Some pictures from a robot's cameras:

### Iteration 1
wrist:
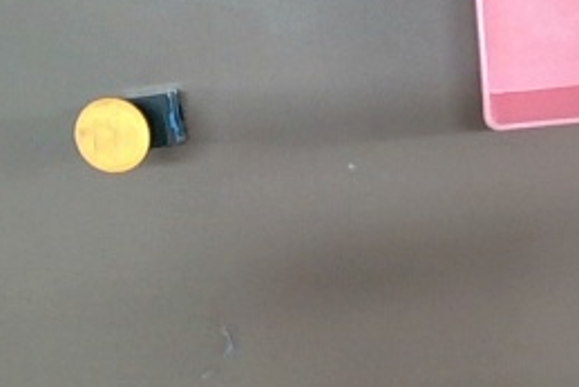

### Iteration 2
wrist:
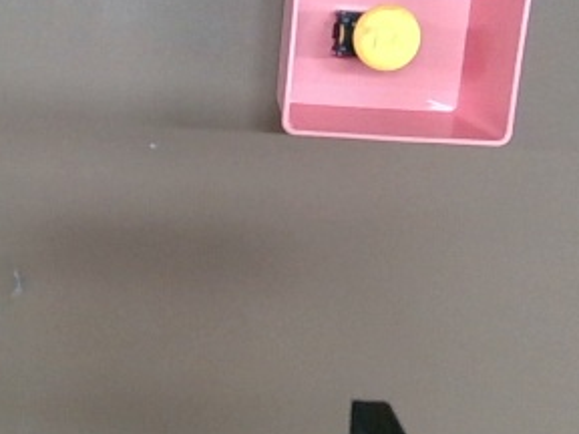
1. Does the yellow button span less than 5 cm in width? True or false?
True.
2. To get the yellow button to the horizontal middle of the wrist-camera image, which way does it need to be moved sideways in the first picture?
Right.
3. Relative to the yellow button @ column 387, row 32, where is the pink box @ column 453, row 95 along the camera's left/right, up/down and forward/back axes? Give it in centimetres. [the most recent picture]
Right 7.1 cm, down 3.1 cm, forward 9.1 cm.
